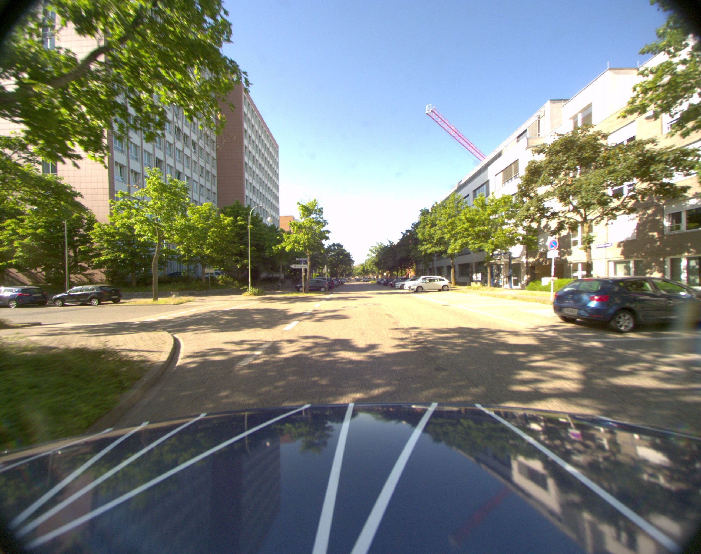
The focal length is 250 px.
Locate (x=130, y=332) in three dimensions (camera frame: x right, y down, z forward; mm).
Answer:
(-7603, 1811, 8445)

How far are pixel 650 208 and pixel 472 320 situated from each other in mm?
15295

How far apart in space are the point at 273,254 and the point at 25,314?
17.6 metres

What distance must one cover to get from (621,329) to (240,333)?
10.6 metres

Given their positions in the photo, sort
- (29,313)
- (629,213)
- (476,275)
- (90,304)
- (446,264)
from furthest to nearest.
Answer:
1. (446,264)
2. (476,275)
3. (90,304)
4. (29,313)
5. (629,213)

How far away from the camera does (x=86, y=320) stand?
11.4 metres

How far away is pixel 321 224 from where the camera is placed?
2335 centimetres

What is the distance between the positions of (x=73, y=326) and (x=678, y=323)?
1993 cm

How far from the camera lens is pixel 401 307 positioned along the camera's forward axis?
13159mm

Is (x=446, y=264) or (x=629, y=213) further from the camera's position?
(x=446, y=264)

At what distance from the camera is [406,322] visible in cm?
888

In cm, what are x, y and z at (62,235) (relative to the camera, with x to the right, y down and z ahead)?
(-2499, -383, 2129)

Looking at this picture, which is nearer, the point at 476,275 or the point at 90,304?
the point at 90,304

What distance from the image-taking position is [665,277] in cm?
1421

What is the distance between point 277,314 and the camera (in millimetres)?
11581

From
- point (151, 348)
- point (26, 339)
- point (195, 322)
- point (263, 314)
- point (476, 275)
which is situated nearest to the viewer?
point (151, 348)

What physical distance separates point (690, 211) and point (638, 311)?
537 inches

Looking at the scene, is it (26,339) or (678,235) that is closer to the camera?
(26,339)

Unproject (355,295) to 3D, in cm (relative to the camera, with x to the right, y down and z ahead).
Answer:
(31, 150, 2310)

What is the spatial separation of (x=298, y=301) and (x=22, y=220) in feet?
91.5

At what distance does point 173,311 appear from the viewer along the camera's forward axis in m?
14.1

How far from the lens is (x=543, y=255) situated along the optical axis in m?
23.1

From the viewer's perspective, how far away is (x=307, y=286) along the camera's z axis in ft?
79.1
